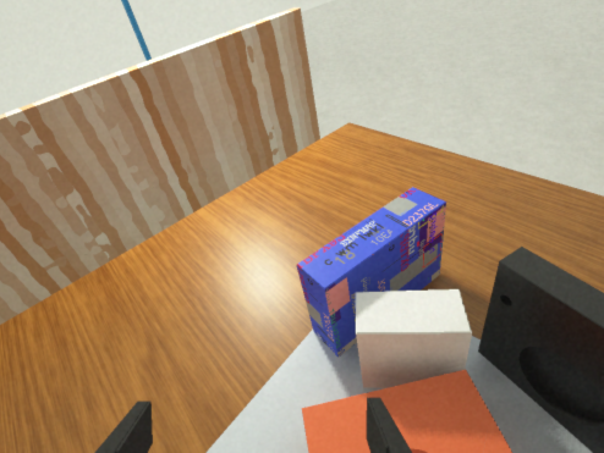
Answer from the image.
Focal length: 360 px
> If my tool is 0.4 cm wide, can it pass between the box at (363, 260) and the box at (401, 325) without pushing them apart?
yes
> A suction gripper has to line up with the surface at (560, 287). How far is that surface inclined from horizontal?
0 degrees
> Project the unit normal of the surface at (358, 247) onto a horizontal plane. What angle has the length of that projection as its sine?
0 degrees
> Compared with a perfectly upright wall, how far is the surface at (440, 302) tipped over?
90 degrees
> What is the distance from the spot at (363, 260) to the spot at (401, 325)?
5.3 cm
